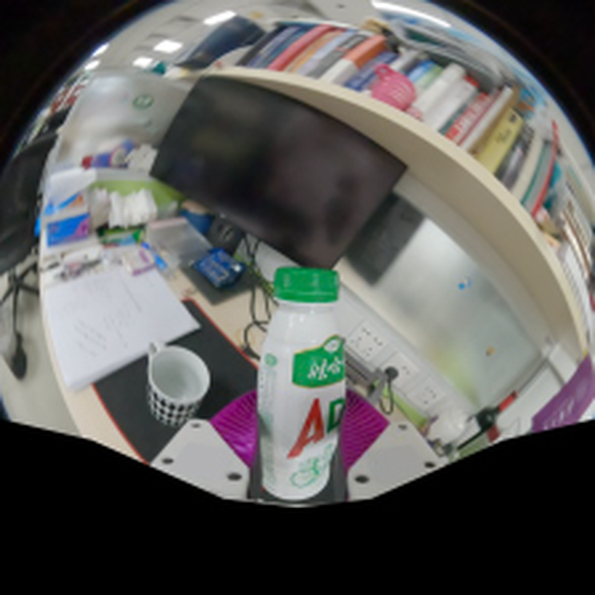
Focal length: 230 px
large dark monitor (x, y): (288,166)
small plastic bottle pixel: (304,381)
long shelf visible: yes
